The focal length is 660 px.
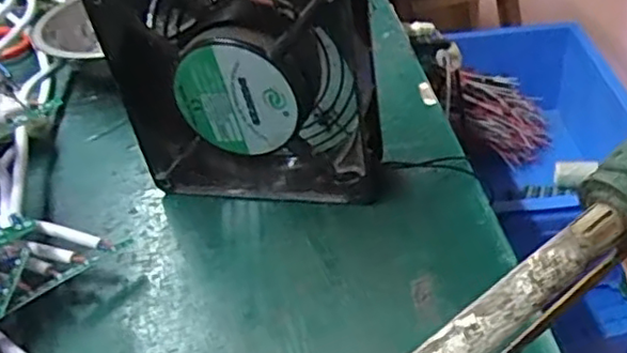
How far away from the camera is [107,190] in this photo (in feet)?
1.232

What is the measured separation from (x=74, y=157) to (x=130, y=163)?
0.040 metres

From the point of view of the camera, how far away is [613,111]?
3.931ft

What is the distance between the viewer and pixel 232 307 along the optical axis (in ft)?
0.961

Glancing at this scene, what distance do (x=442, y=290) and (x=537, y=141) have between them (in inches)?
37.42

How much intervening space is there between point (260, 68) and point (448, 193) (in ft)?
0.372

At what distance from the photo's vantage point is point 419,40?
25.04 inches

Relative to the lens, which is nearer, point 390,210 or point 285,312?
point 285,312

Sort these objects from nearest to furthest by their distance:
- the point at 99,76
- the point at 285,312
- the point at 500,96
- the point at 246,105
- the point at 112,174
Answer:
the point at 285,312
the point at 246,105
the point at 112,174
the point at 99,76
the point at 500,96

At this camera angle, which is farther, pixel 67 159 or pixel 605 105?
pixel 605 105

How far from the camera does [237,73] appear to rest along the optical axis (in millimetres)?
303

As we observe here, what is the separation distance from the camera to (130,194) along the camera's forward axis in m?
0.371

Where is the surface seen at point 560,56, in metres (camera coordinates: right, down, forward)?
(0.453, -0.220, 1.197)

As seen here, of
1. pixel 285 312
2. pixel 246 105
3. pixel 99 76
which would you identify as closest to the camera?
pixel 285 312

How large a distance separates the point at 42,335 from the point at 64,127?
0.594 ft

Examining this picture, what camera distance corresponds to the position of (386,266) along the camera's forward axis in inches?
11.75

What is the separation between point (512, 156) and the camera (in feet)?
3.728

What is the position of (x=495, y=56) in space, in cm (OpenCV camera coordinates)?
(32.3, -21.2, 116.7)

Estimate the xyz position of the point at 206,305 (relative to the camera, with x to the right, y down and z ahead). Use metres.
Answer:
(-0.047, 0.058, 0.297)

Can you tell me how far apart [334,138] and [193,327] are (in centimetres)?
13.2

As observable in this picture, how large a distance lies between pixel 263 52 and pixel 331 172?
0.227 feet

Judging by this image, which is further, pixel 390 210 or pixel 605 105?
pixel 605 105

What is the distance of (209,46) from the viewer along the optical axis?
298 millimetres
